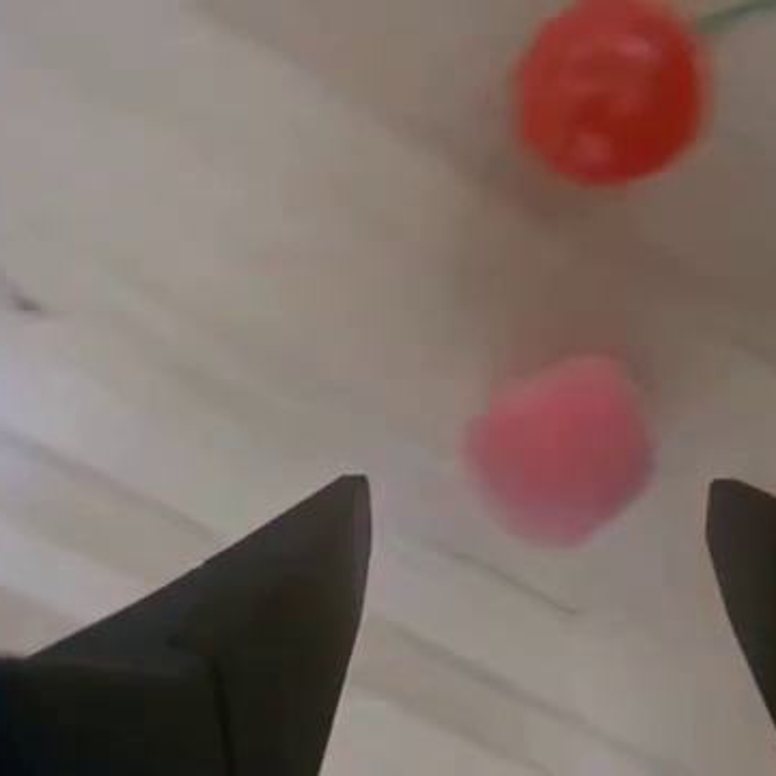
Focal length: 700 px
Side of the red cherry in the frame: right.
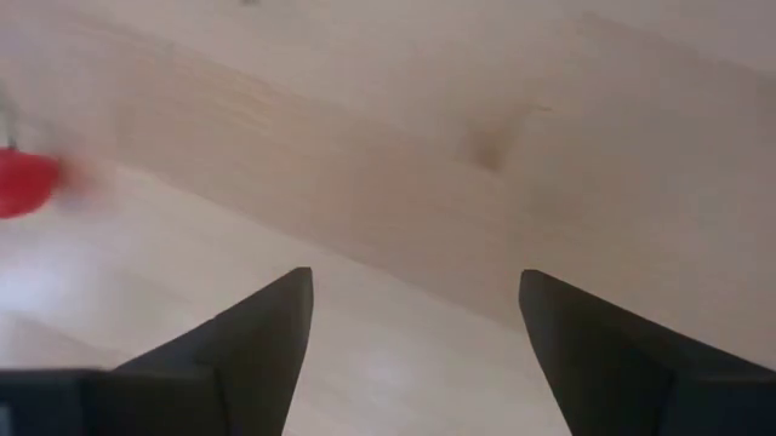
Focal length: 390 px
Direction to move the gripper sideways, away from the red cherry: right.
